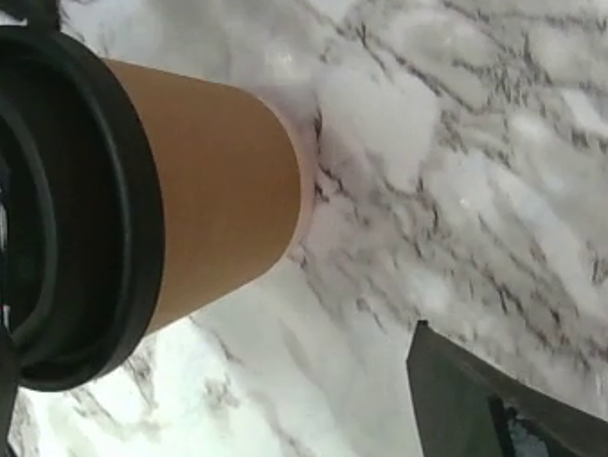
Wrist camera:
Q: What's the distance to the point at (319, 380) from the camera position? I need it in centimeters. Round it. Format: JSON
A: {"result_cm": 24}
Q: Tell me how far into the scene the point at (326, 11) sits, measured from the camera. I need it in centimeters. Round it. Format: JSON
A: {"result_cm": 22}
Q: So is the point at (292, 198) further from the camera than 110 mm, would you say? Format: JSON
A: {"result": true}
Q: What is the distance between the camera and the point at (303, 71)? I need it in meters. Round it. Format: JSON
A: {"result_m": 0.23}
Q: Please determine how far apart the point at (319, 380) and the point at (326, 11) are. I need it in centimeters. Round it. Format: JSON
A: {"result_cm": 12}
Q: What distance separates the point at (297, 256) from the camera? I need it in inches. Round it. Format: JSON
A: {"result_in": 9}
